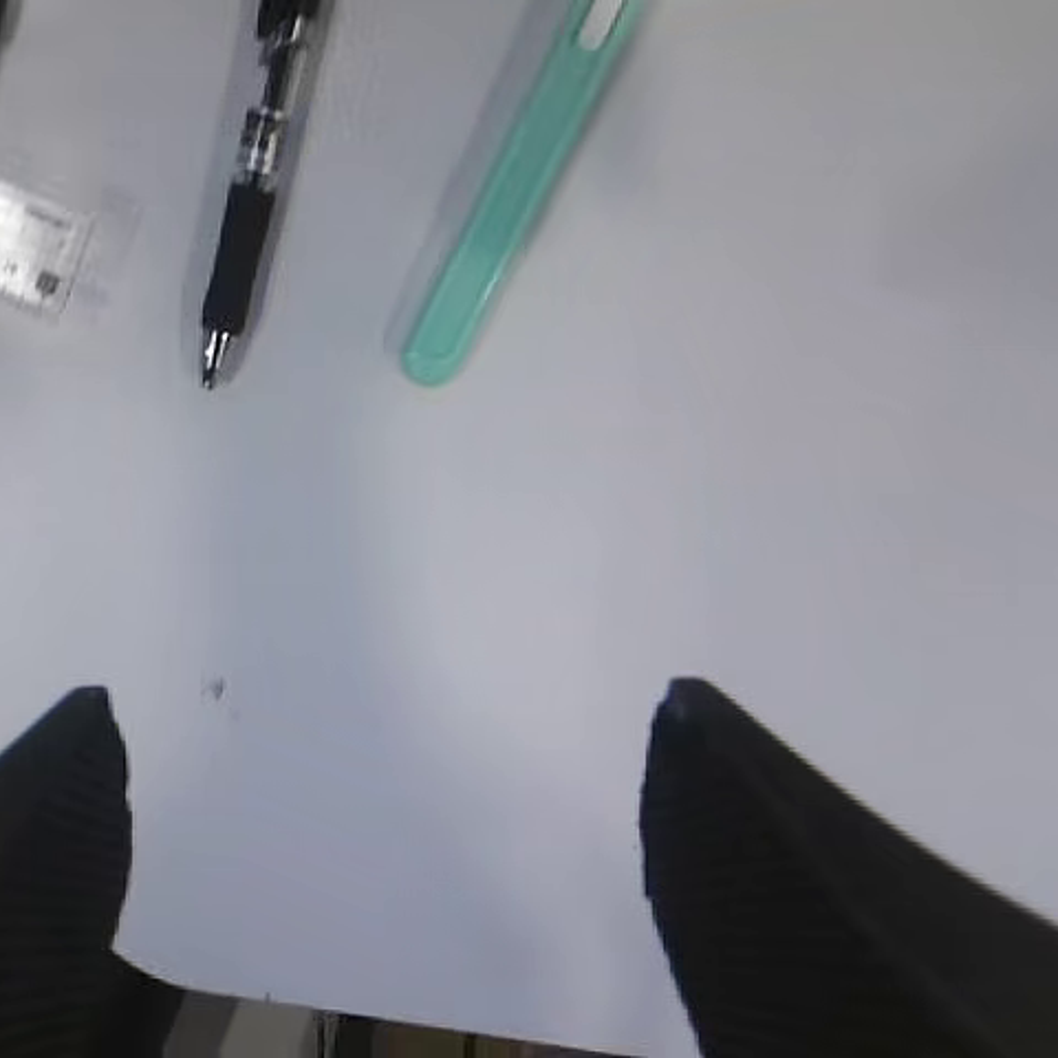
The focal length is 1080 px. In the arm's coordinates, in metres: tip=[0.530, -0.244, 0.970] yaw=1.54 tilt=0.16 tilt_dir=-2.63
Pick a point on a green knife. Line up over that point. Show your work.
Green knife: pixel (516, 199)
Spot straight below the gripper: (419, 397)
Offset right in the image ≈ 0.023 m
Offset up in the image ≈ 0.051 m
Image right, in the arm's axes = (cos(yaw), sin(yaw)) = (cos(1.54), sin(1.54)) = (0.031, 1.000)
Image up, in the arm's axes = (-sin(yaw), cos(yaw)) = (-1.000, 0.031)
Move = offset right · image right + offset up · image up = 0.023 · (0.031, 1.000) + 0.051 · (-1.000, 0.031) = (-0.050, 0.025) m
Target = tip + move = (0.530, -0.244) + (-0.050, 0.025) = (0.480, -0.219) m
Distance to move = √((-0.050)² + 0.025²) = 0.056 m
Already lined up (within 0.02 m)? 0.056 ≥ 0.02, so no
